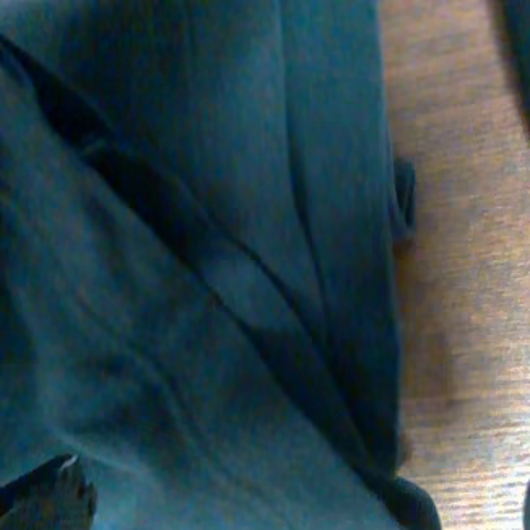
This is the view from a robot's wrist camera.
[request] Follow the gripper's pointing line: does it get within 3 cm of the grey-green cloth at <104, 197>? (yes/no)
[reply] no
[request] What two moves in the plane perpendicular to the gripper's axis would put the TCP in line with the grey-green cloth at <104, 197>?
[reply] left: 5.2 cm / up: 3.7 cm
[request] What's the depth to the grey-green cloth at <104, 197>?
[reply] 13.4 cm
